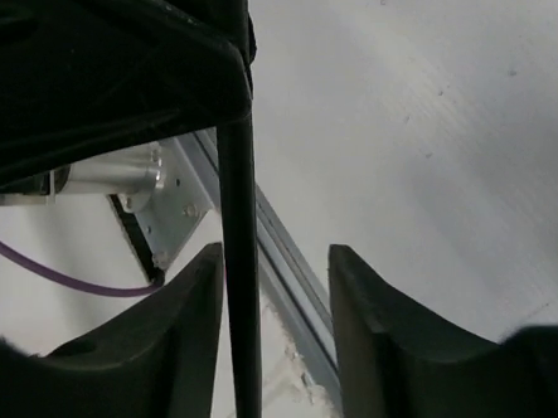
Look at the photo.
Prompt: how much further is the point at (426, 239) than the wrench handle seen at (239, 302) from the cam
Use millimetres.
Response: 135 mm

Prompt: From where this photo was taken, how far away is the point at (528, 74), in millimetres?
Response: 217 mm

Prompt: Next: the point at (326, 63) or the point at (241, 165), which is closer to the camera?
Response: the point at (241, 165)

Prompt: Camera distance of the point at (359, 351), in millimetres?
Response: 94 mm

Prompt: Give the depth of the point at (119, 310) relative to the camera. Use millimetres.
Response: 487 mm

